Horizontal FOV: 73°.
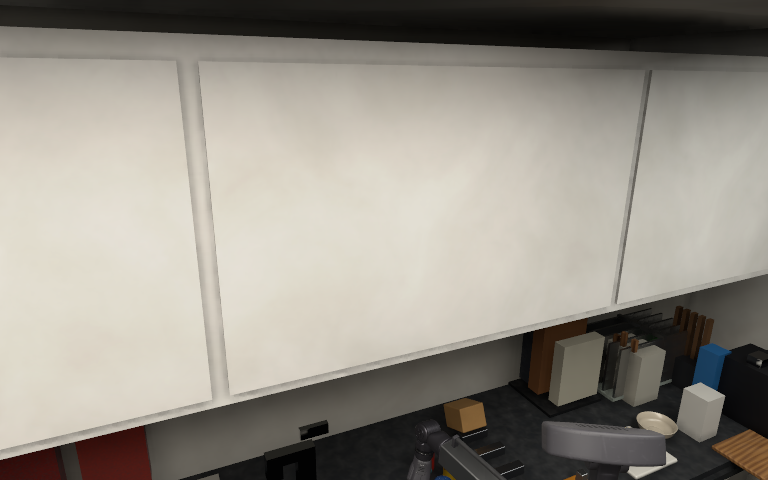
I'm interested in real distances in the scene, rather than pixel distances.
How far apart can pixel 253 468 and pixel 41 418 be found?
113.0 cm

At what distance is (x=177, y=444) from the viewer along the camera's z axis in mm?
2023

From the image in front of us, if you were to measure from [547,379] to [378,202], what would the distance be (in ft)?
5.281

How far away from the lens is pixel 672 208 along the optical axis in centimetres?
172.8

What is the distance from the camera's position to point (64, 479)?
5.899 feet

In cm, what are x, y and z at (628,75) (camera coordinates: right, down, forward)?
(70.3, -47.3, 148.4)

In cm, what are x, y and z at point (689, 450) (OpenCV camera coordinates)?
(127.3, 87.7, 215.2)

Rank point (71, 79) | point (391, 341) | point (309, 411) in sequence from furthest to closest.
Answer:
point (309, 411), point (391, 341), point (71, 79)

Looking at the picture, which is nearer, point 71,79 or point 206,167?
point 71,79

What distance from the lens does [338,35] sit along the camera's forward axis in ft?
6.090

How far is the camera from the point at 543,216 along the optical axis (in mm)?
1492

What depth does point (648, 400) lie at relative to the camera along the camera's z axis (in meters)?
2.474

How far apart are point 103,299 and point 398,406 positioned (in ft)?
5.508

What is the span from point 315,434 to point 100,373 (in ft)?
2.822

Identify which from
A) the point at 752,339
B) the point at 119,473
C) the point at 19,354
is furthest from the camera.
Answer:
the point at 752,339

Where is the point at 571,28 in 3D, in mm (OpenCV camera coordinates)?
(719, -811, 1980)

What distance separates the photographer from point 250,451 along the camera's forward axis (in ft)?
7.125

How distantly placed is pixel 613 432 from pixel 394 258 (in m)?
0.620

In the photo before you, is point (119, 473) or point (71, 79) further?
point (119, 473)

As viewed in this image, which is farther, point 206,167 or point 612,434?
point 206,167

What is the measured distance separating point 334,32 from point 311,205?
940mm

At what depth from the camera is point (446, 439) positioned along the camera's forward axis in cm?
168.7

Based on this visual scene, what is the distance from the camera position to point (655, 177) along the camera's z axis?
1650 millimetres
